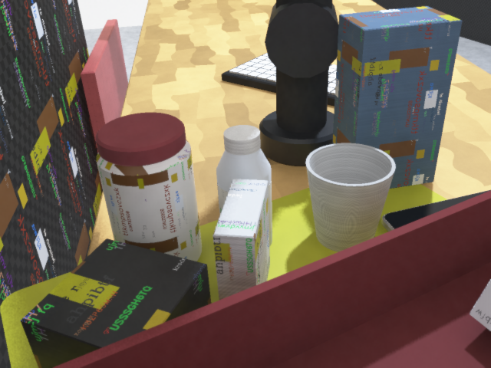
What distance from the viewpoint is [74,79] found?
1491 millimetres

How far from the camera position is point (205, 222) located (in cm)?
49.7

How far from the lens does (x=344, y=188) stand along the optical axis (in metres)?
0.401

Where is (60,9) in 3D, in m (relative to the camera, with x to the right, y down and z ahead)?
(-0.519, -0.489, 1.410)

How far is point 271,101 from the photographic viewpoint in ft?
2.479

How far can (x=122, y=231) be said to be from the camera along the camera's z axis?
400 mm

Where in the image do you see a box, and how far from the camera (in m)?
[396, 85], 0.472 m

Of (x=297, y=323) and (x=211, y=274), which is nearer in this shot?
(x=297, y=323)

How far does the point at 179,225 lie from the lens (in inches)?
15.82

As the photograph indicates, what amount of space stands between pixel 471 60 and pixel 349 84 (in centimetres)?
326.3

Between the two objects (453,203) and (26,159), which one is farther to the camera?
(26,159)

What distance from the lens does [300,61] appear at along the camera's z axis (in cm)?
52.5

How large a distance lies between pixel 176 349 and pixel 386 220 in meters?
0.258

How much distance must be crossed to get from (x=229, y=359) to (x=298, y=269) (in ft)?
0.235

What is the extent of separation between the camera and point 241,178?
1.341 ft

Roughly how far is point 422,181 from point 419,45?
150 mm

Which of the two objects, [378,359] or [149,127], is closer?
[378,359]

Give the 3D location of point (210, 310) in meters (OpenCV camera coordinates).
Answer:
(-0.020, 0.073, 0.293)
